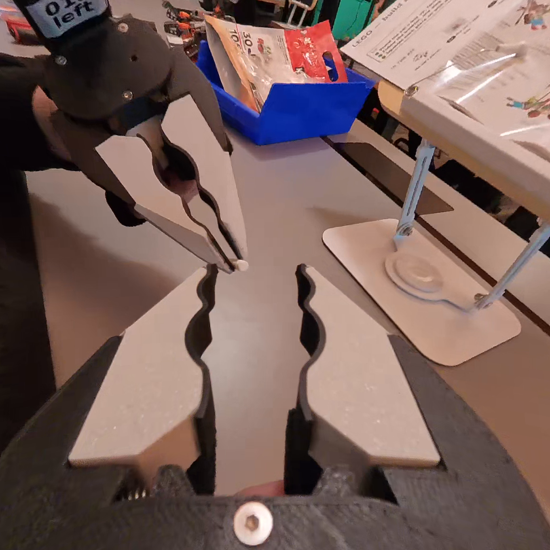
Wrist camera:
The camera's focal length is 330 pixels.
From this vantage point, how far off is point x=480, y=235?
554 millimetres
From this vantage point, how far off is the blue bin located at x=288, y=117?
600 millimetres
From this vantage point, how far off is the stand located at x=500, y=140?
275 millimetres
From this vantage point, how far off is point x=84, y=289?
295 millimetres
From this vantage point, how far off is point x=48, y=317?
264 millimetres
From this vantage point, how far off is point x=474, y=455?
63 millimetres
